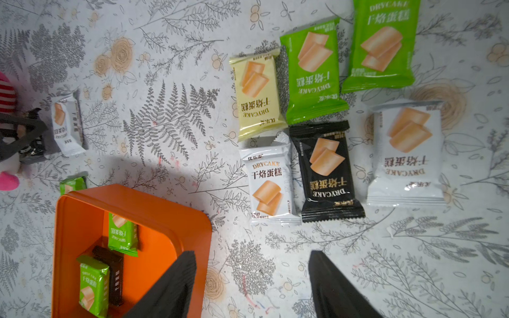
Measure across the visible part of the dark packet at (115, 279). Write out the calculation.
Physical size ≈ 7.6 cm
Edges: (105, 248), (122, 298)
Apparent size = sqrt((122 - 105)^2 + (298 - 248)^2) = 53 px
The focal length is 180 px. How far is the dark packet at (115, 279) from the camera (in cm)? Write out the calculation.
Distance from the camera = focal length * physical size / apparent size = 180 * 7.6 / 53 = 25.8 cm
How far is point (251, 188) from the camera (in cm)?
18.4
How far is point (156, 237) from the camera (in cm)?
24.6
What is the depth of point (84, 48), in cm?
27.1
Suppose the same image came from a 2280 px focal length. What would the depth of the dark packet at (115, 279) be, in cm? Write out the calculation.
Distance from the camera = focal length * physical size / apparent size = 2280 * 7.6 / 53 = 326.9 cm
